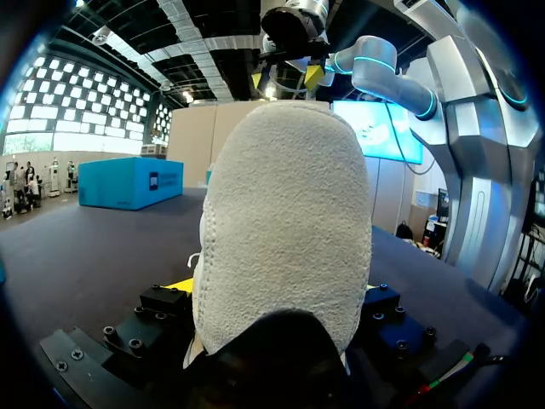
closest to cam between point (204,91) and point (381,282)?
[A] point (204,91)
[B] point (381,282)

B

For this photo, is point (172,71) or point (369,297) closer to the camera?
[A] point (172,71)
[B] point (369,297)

B

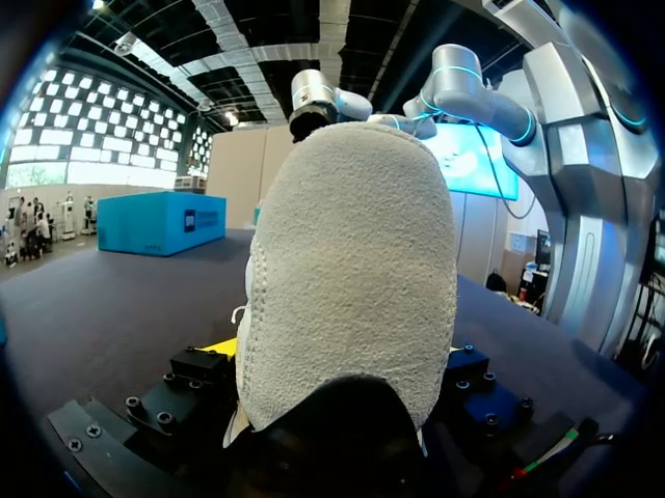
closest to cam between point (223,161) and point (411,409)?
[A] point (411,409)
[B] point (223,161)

A

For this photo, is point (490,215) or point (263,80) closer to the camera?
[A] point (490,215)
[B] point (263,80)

A

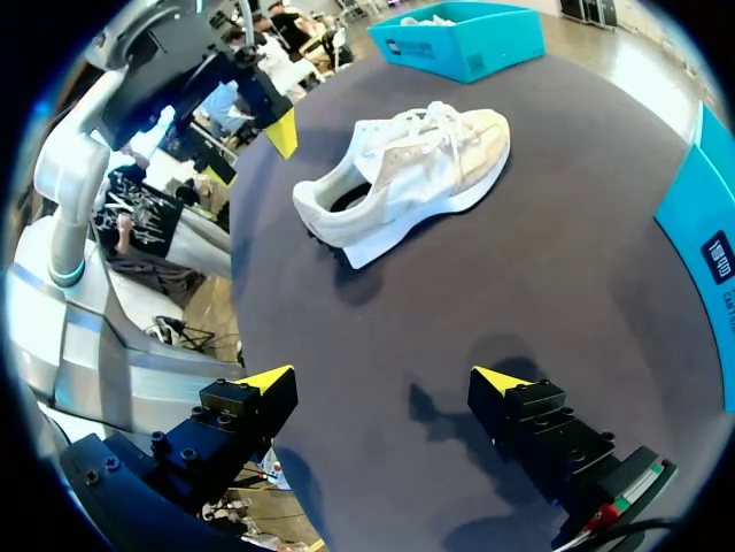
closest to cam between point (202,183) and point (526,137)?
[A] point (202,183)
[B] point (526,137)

B

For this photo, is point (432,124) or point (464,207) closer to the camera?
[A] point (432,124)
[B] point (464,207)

A

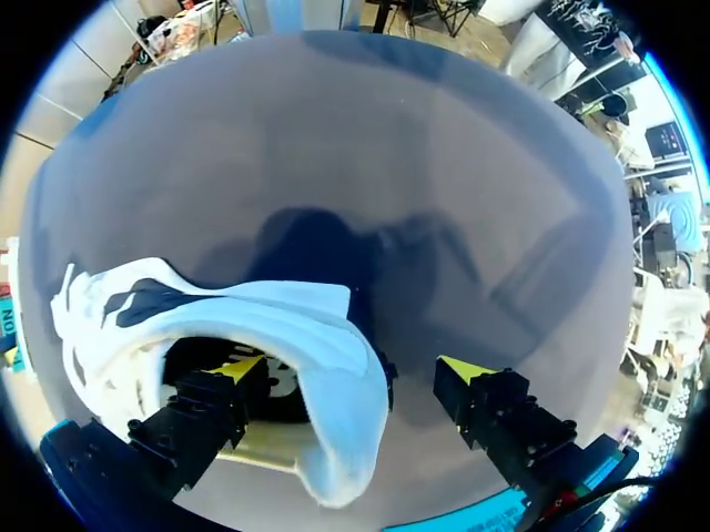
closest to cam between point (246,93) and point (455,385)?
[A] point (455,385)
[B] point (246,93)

A

